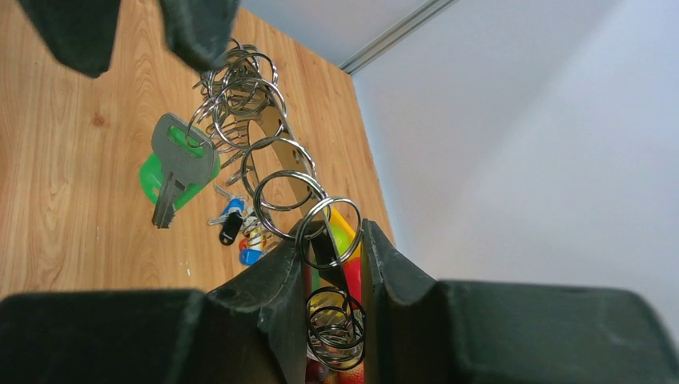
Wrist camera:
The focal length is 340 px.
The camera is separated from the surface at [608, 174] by 0.581 m.
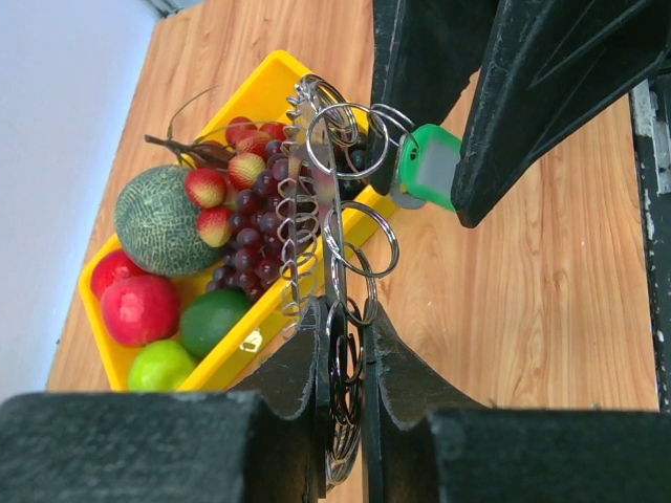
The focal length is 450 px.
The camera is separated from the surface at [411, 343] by 0.381 m.
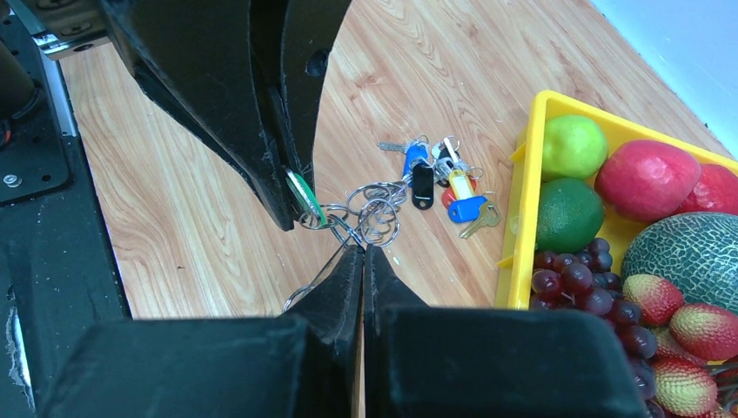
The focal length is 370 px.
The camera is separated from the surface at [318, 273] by 0.321 m.
